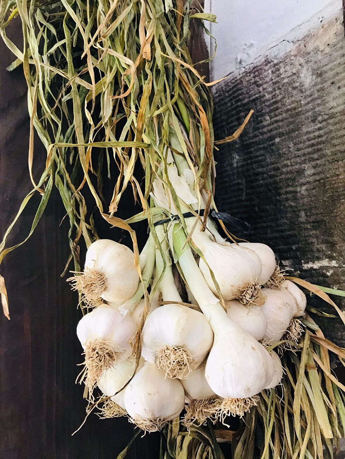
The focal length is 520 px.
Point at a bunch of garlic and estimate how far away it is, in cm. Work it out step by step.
Pixel: (187, 335)
Edges: (91, 392), (275, 267)
Size in the image = sqrt((275 - 91)^2 + (392 - 267)^2) = 222 px
Real size: about 17.2 cm
Depth = focal length * real size / size in the image = 520 * 17.2 / 222 = 40.3 cm
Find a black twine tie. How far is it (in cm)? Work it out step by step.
Pixel: (215, 217)
Edges: (156, 221), (248, 223)
Size in the image = sqrt((248 - 156)^2 + (223 - 221)^2) = 92 px
Real size: about 8.0 cm
Depth = focal length * real size / size in the image = 520 * 8.0 / 92 = 45.2 cm
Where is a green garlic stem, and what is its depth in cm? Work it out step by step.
Pixel: (196, 279)
Edges: (173, 228), (217, 324)
Size in the image = sqrt((217 - 173)^2 + (324 - 228)^2) = 106 px
Real size: about 8.5 cm
Depth = focal length * real size / size in the image = 520 * 8.5 / 106 = 41.7 cm
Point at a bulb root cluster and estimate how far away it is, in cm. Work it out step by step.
Pixel: (97, 361)
Edges: (85, 385), (108, 341)
Size in the image = sqrt((108 - 85)^2 + (385 - 341)^2) = 50 px
Real size: about 3.7 cm
Depth = focal length * real size / size in the image = 520 * 3.7 / 50 = 38.5 cm
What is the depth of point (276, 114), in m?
0.519
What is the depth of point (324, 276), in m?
0.478
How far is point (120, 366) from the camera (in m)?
0.415
